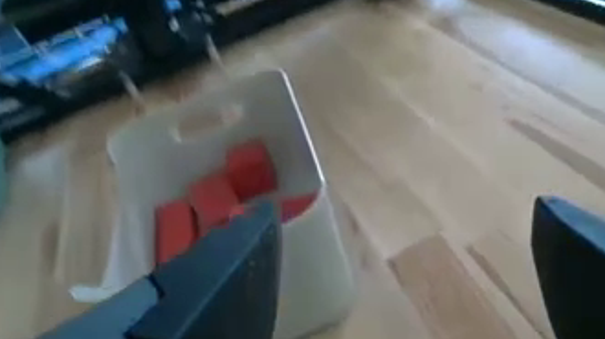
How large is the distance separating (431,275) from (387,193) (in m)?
0.087

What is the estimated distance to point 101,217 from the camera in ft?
1.719

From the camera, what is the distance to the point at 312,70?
0.616m

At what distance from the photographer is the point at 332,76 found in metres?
0.587

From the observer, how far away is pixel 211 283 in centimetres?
7.6

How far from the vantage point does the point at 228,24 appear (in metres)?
0.760

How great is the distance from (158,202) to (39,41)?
733 millimetres

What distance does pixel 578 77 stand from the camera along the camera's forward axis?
1.448ft

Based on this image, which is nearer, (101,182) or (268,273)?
(268,273)

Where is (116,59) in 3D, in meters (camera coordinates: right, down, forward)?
(-0.236, -0.142, 0.773)

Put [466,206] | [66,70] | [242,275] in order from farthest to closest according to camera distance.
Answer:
[66,70] > [466,206] > [242,275]

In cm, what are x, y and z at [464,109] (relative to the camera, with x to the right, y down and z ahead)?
(13.0, -4.8, 46.1)

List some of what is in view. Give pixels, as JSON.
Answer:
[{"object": "white tray", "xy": [292, 138]}]

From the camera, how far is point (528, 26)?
1.749ft

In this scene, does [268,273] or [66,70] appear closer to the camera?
[268,273]

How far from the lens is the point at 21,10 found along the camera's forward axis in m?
1.043

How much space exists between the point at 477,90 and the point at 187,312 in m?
0.445

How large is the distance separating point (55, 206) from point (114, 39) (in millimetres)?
310
